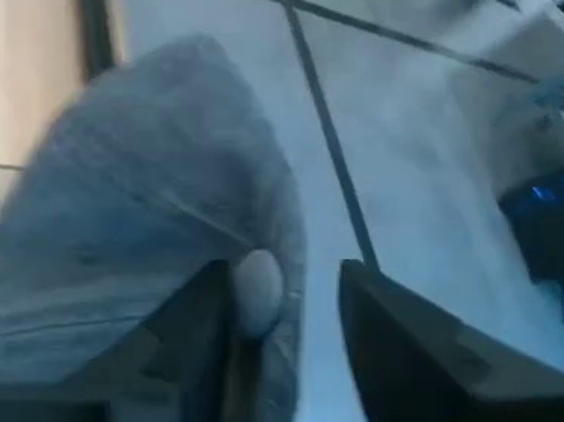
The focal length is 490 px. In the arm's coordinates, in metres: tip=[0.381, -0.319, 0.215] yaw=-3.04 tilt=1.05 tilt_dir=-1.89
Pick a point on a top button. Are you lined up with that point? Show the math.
Top button: pixel (258, 285)
Where the gripper would land if lowered straight down: (18, 412)
Error right in the image ≈ -0.017 m (measured parallel to the ground, though from here the point appears right of the landing spot)
Error up in the image ≈ -0.007 m (measured parallel to the ground, though from here the point appears above the landing spot)
Image right, in the arm's axes = (cos(yaw), sin(yaw)) = (cos(-3.04), sin(-3.04)) = (-0.995, -0.101)
Image up, in the arm's axes = (-sin(yaw), cos(yaw)) = (0.101, -0.995)
Move = error right × image right + error up × image up = -0.017 × (-0.995, -0.101) + (-0.007) × (0.101, -0.995) = (0.016, 0.009) m
New position = tip + move = (0.381, -0.319) + (0.016, 0.009) = (0.397, -0.310) m
Distance to move = √(0.016² + 0.009²) = 0.018 m
Lined up (within 0.02 m)? 0.018 < 0.02, so yes
